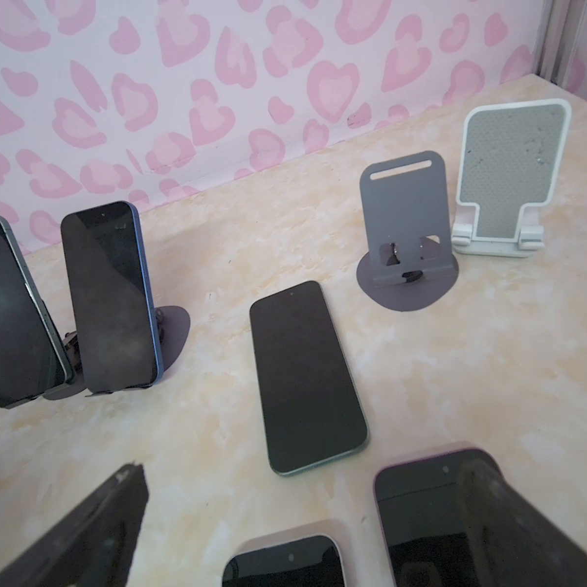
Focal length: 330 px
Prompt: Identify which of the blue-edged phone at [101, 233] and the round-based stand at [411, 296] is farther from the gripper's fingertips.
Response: the blue-edged phone

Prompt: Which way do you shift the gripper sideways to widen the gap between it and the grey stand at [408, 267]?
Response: left

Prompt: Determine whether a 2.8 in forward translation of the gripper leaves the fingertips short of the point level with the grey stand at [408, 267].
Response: yes

